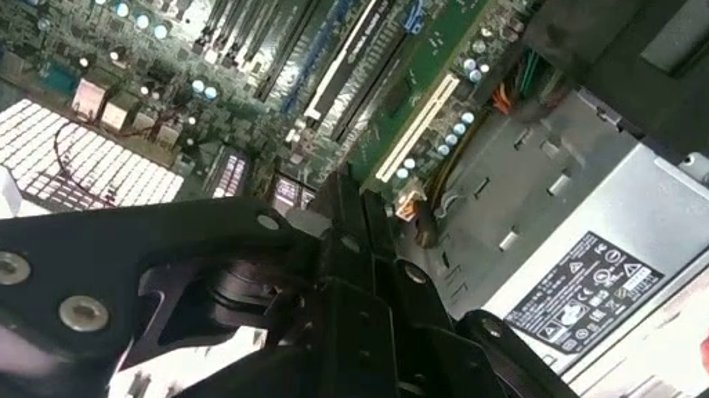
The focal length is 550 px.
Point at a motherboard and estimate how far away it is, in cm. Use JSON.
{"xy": [282, 46], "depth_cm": 35.9}
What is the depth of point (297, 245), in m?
0.12
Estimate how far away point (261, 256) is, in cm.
11.2
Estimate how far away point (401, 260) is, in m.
0.14
